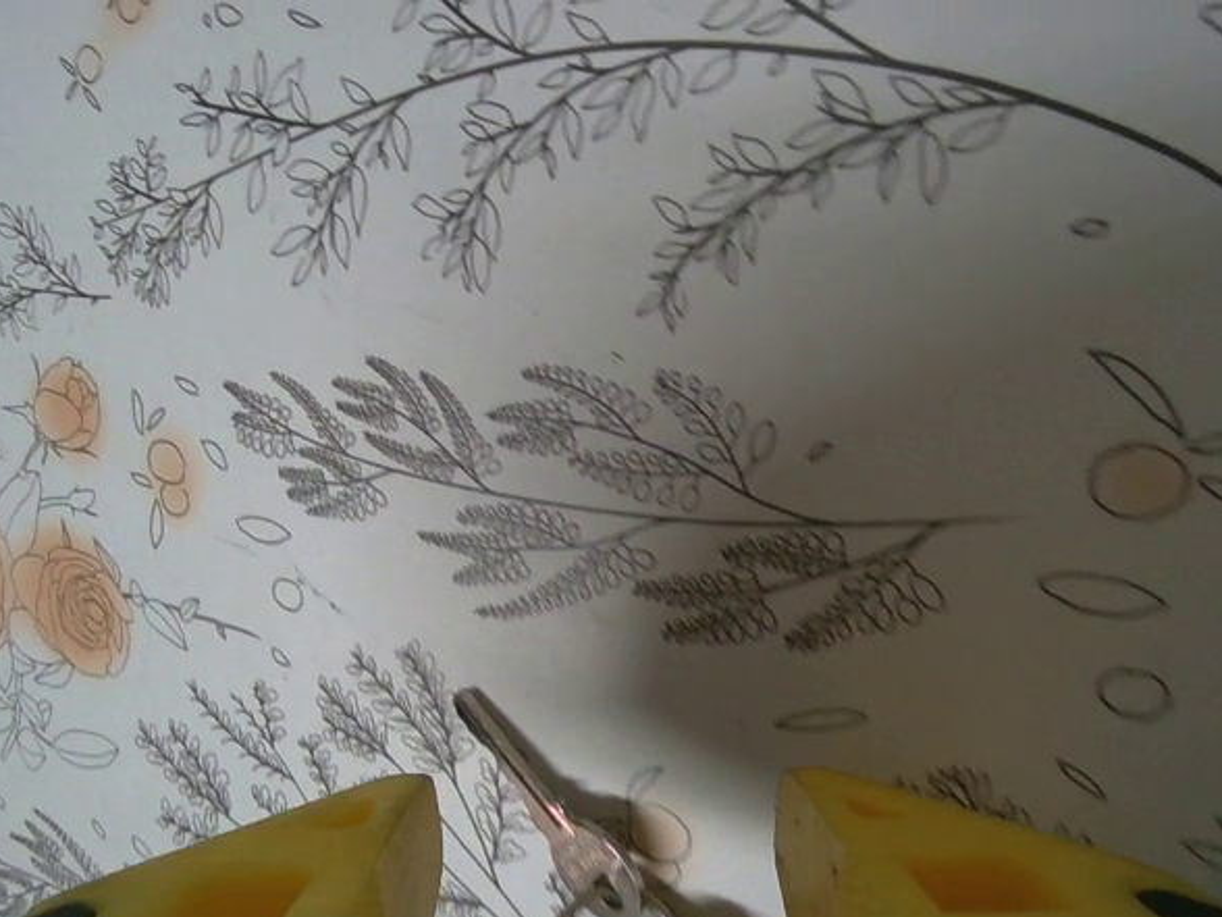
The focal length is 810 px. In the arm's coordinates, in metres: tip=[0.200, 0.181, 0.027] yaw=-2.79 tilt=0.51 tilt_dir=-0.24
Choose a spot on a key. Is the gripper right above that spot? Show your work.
Key: pixel (589, 861)
Where the gripper would land: (662, 742)
Offset right in the image ≈ -0.012 m
Offset up in the image ≈ -0.020 m
Image right, in the arm's axes = (cos(yaw), sin(yaw)) = (cos(-2.79), sin(-2.79)) = (-0.939, -0.344)
Image up, in the arm's axes = (-sin(yaw), cos(yaw)) = (0.344, -0.939)
Move = offset right * image right + offset up * image up = -0.012 * (-0.939, -0.344) + (-0.020) * (0.344, -0.939) = (0.004, 0.023) m
Goal = tip + move = (0.200, 0.181) + (0.004, 0.023) = (0.204, 0.204) m
Length of the move = sqrt(0.004^2 + 0.023^2) = 0.023 m
Lined up (within 0.02 m)? 0.023 >= 0.02, so no
